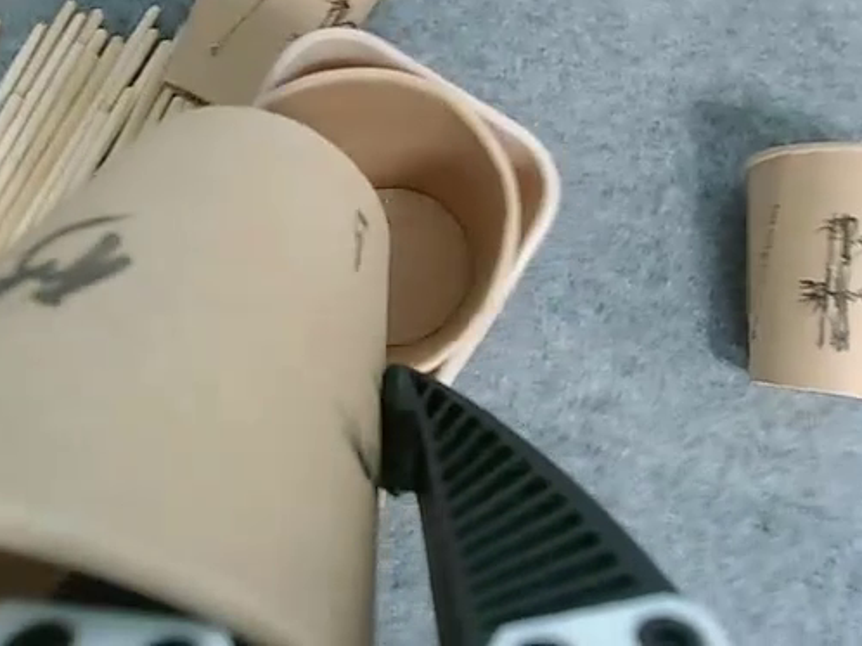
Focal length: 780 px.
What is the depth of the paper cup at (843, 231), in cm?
27.5
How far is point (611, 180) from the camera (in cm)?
34.3
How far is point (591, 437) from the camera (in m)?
0.32
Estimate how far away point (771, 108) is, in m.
0.35
